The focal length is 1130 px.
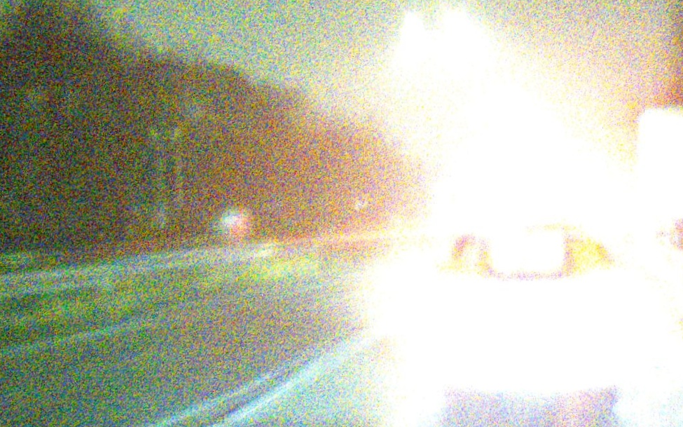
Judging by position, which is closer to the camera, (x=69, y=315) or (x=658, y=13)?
(x=69, y=315)

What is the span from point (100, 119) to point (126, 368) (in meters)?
37.5

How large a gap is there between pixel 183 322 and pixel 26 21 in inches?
1232

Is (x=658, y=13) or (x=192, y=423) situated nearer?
(x=192, y=423)

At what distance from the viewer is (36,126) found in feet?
149

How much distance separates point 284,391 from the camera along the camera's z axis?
1026 centimetres

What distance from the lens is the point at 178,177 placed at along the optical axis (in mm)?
53957

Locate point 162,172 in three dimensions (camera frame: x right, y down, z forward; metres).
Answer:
(-8.28, -1.81, 54.05)

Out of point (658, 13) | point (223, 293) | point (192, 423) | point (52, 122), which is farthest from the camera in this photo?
point (52, 122)

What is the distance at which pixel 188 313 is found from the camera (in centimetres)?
1853

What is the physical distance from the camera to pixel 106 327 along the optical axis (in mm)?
17127

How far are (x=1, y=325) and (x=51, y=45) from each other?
31310 mm

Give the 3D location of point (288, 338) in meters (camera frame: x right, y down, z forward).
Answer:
(-0.67, 1.52, 14.63)

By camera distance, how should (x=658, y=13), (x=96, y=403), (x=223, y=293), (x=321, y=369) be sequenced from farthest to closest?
(x=658, y=13) → (x=223, y=293) → (x=321, y=369) → (x=96, y=403)

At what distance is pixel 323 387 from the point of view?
1062 centimetres

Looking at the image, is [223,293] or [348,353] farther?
[223,293]

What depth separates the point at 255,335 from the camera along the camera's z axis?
15.4 m

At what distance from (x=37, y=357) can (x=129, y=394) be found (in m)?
3.02

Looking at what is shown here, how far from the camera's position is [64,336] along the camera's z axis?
15.7 m

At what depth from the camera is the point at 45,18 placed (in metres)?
45.9

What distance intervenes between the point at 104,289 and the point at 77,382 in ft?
28.2

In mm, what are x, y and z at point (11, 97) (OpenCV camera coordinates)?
(-12491, -4220, 44757)

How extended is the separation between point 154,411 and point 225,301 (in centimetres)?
1226
